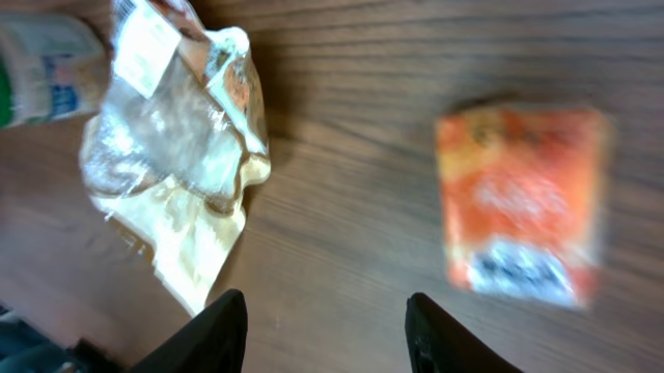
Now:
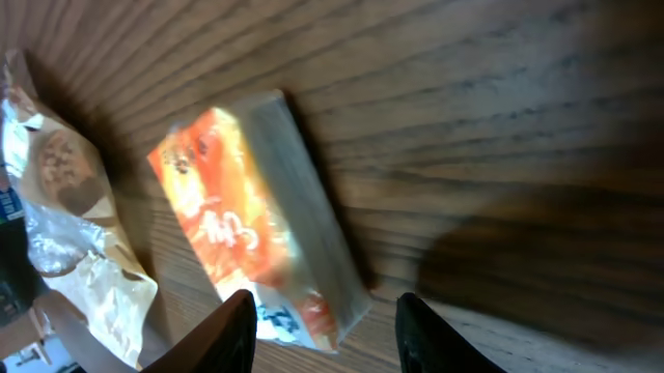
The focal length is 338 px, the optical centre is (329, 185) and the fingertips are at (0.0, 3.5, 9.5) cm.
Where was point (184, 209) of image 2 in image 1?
[449, 173]
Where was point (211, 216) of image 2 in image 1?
[490, 185]
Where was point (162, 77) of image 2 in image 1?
[413, 37]
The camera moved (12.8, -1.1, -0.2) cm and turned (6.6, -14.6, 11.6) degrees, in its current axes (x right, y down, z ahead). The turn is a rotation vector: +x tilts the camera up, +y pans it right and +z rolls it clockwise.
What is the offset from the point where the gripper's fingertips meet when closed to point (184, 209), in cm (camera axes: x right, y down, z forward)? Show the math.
Match in image 1: (449, 173)
Lens distortion: small
Corrected for the turn = (449, 173) rotated by (-6.6, 14.6, -11.6) degrees = (556, 176)
Parallax in x = 556 - 184 = 372 px
Pixels from centre = 556 - 329 = 227 px
Depth = (focal length * move right - pixels from centre * move ahead) / parallax = (338 * 12.8 - 227 * (-0.2)) / 372 = (4326.4 - (-45.4)) / 372 = 4371.8 / 372 = 11.8 cm
Right of the camera = (x - centre x) * depth / focal length = (184 - 329) * 11.8 / 338 = -5.1 cm
Down from the camera = (y - centre y) * depth / focal length = (209 - 185) * 11.8 / 338 = 0.8 cm
Offset = (right, down, depth) - fingertips = (-5.1, 0.8, 11.8) - (0.0, 3.5, 9.5) = (-5.1, -2.7, 2.3) cm
Is that point where the fingertips would close? no
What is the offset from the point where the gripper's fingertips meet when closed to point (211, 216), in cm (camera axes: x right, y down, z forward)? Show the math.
Match in image 1: (490, 185)
Lens distortion: small
Corrected for the turn = (490, 185) rotated by (-6.6, 14.6, -11.6) degrees = (613, 179)
Parallax in x = 613 - 211 = 402 px
Pixels from centre = 613 - 329 = 284 px
Depth = (focal length * move right - pixels from centre * move ahead) / parallax = (338 * 12.8 - 284 * (-0.2)) / 402 = (4326.4 - (-56.8)) / 402 = 4383.2 / 402 = 10.9 cm
Right of the camera = (x - centre x) * depth / focal length = (211 - 329) * 10.9 / 338 = -3.8 cm
Down from the camera = (y - centre y) * depth / focal length = (216 - 185) * 10.9 / 338 = 1.0 cm
Offset = (right, down, depth) - fingertips = (-3.8, 1.0, 10.9) - (0.0, 3.5, 9.5) = (-3.8, -2.5, 1.4) cm
Is that point where the fingertips would close? no
